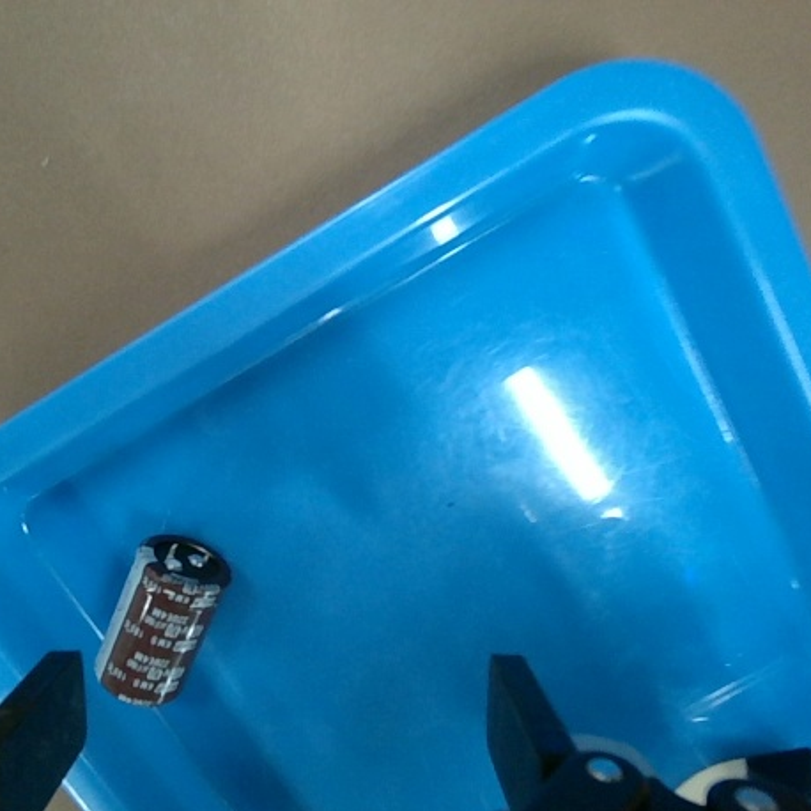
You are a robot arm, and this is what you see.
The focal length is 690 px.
(1) is the tray @ (x=533, y=408) left of the gripper?
Solution: Nope.
(2) Left or right: which way does the tray @ (x=533, y=408) travel to reach the capacitor in this shot?
Solution: Left.
(3) The capacitor won't move. To reach it, does the tray @ (x=533, y=408) go up or down in the image?
Solution: Down.
(4) Determine whether a 11cm forward translation of the gripper leaves the fingertips short of the point level with the tray @ (x=533, y=408).
Solution: Nope.
